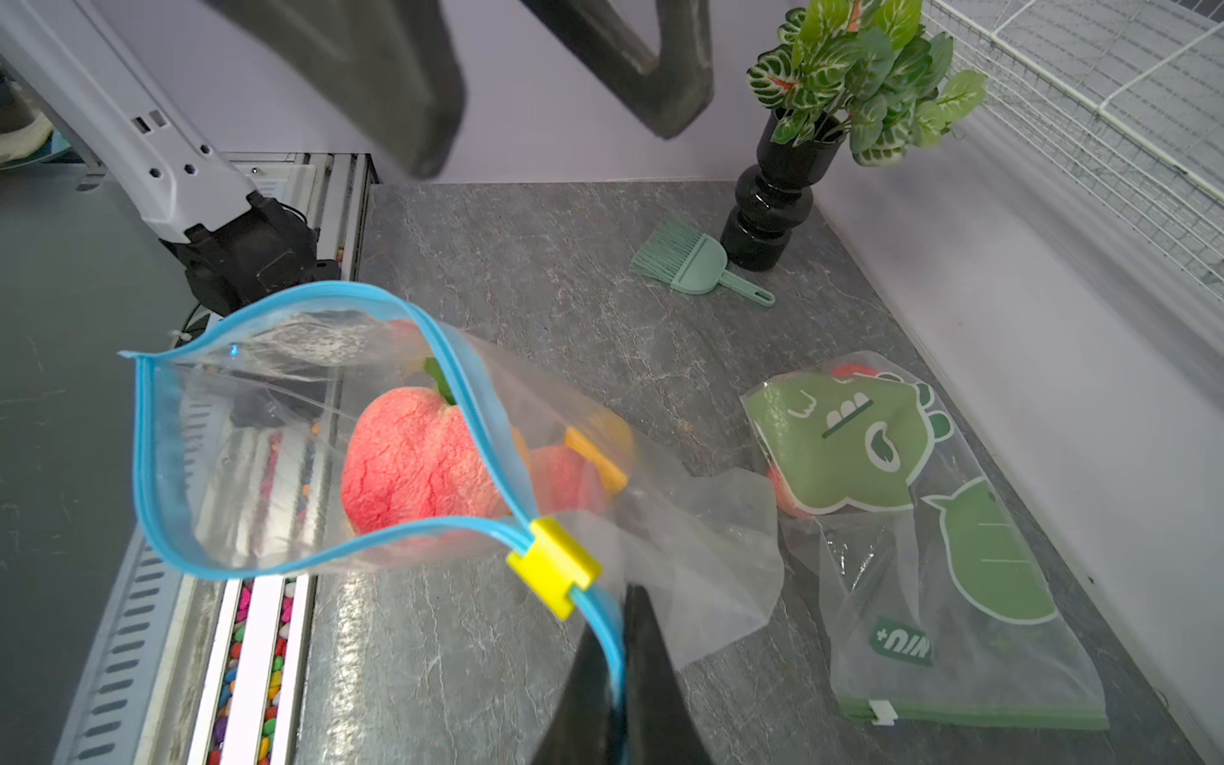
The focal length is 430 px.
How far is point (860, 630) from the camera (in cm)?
29.6
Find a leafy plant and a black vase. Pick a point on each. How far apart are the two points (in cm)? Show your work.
Leafy plant: at (852, 75), depth ≈ 41.3 cm
Black vase: at (771, 208), depth ≈ 55.0 cm
Gap across the image ≈ 7.6 cm
Depth gap = 55.0 − 41.3 = 13.7 cm
Distance = √(gap across the image² + depth gap²) = √(7.6² + 13.7²) = 15.7 cm
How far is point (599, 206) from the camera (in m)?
0.646
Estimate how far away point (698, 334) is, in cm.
54.0
